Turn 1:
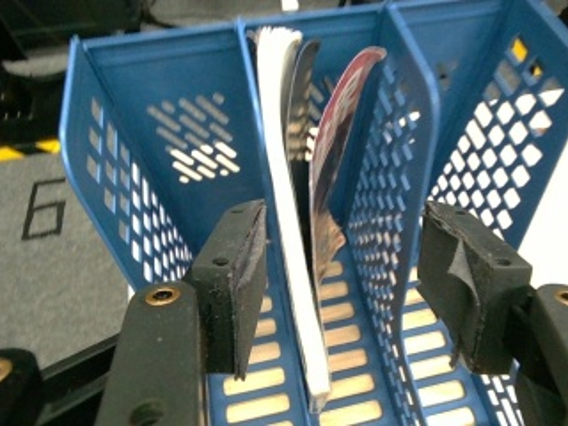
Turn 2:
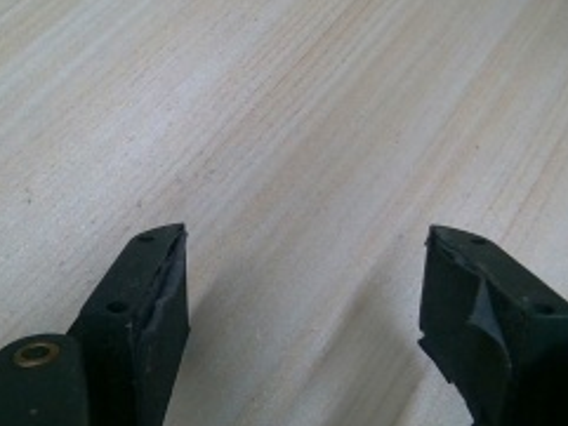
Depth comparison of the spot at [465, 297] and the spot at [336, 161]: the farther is the spot at [336, 161].
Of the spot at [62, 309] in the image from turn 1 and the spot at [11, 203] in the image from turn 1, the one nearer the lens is the spot at [62, 309] in the image from turn 1.
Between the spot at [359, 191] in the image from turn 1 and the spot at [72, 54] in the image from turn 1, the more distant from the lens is the spot at [359, 191] in the image from turn 1.
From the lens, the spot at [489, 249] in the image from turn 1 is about seventy-seven millimetres away.
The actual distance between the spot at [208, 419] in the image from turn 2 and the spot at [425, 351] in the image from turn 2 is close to forty-eight millimetres.
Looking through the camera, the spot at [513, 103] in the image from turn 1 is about two hundred thirty-eight millimetres away.
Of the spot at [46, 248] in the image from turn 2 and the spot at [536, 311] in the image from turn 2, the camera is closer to the spot at [536, 311] in the image from turn 2.
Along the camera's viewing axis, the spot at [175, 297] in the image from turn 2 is eighty-three millimetres out.
